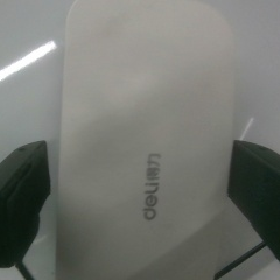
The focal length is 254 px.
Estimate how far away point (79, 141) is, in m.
0.085
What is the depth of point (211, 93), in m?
0.089
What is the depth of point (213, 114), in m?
0.089
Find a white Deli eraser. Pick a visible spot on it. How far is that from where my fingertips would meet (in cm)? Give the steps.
Where the fingertips would meet: at (137, 154), depth ≈ 11.2 cm
White Deli eraser: at (147, 145), depth ≈ 8.7 cm
Ahead = object depth - fingertip depth = 8.7 - 11.2 = -2.5 cm
Right of the fingertips ≈ 0.1 cm
Down from the fingertips ≈ -0.5 cm
Distance = √(ahead² + right² + down²) = √((-2.5)² + 0.1² + (-0.5)²) = 2.6 cm
